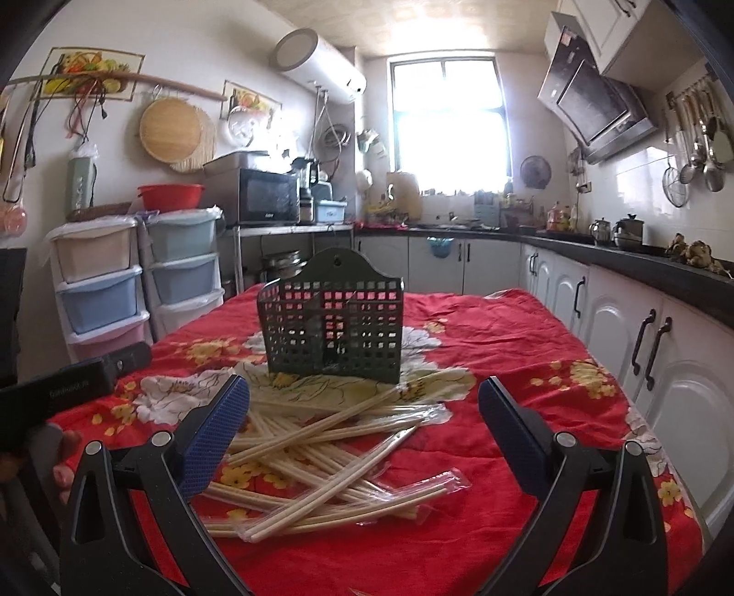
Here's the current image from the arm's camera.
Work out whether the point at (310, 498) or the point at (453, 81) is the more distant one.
the point at (453, 81)
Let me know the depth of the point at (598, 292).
around 53.9 cm
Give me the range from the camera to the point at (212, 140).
around 118.7 cm
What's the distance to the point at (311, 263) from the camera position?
around 38.1 cm
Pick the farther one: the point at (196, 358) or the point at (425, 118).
the point at (425, 118)
